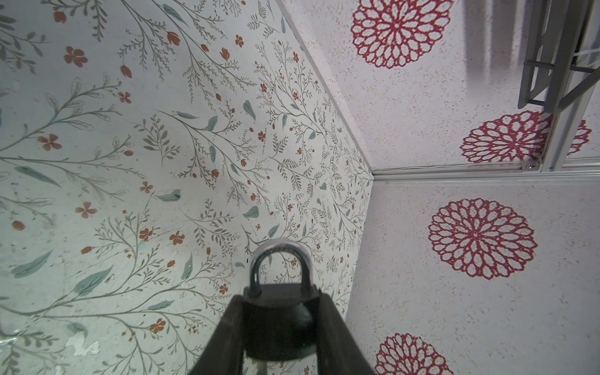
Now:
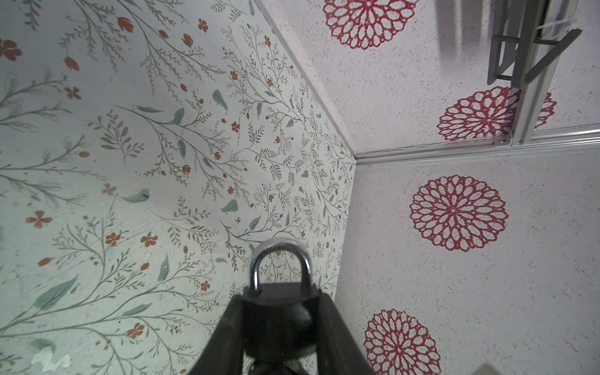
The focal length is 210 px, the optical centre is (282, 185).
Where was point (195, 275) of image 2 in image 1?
[215, 277]
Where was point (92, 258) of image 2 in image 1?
[126, 251]
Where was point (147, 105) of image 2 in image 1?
[185, 111]
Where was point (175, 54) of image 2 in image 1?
[213, 66]
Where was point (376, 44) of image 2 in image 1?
[401, 64]
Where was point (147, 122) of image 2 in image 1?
[184, 127]
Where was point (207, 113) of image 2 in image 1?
[237, 122]
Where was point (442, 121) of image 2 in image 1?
[465, 142]
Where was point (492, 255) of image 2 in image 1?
[518, 286]
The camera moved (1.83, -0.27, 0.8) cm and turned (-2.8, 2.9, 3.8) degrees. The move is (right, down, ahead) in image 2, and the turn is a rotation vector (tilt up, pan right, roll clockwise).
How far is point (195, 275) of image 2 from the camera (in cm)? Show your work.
Same point in image 1: (215, 277)
Lens distortion: small, but non-square pixels can throw off triangulation
Depth ≈ 29.7 cm
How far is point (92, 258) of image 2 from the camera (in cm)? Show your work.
Same point in image 1: (126, 251)
Lens distortion: small
Corrected for the turn = (126, 251) rotated by (2.8, -2.9, -3.8) degrees = (116, 253)
Shift in x = 116 - 92 = 24 px
Pixels from centre = 116 - 282 = -166 px
Depth = (focal length · move right - pixels from centre · move ahead) / shift = (210 · 1.83 - (-166) · 0.8) / 24 = (384.3 - (-132.8)) / 24 = 517.1 / 24 = 21.5 cm
